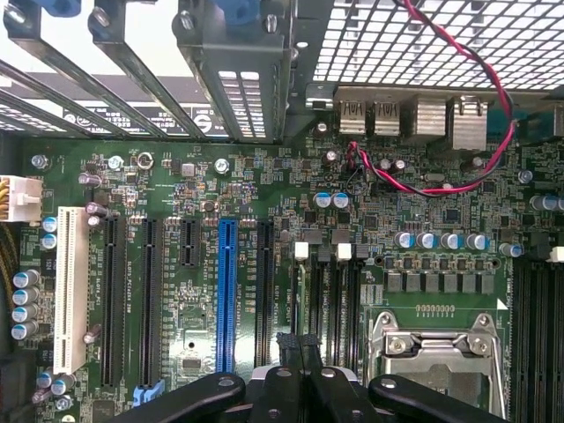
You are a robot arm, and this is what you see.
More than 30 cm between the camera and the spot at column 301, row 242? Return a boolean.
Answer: False
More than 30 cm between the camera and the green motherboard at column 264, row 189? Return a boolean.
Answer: False
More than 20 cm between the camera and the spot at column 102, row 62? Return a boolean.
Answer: False
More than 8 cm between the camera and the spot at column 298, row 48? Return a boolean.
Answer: True
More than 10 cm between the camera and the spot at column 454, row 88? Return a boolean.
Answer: True
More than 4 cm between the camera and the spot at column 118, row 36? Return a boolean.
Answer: True
